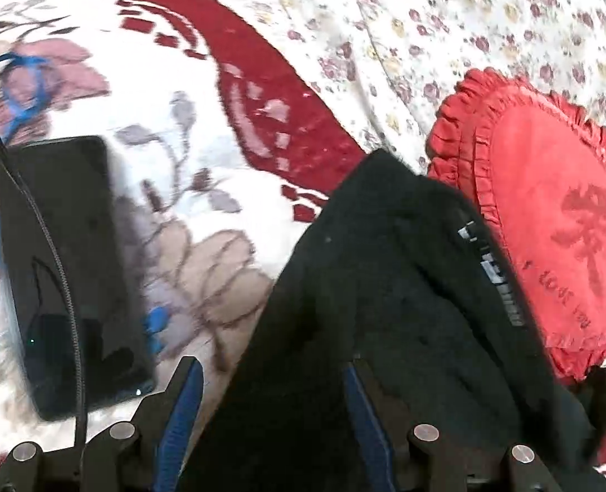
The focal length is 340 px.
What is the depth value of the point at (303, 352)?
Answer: 17.6 cm
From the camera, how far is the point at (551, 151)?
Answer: 31.8 cm
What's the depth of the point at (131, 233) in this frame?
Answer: 21.1 cm
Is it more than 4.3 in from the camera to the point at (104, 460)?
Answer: No
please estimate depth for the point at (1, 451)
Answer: 11.1 cm
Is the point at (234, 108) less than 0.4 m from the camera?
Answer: Yes
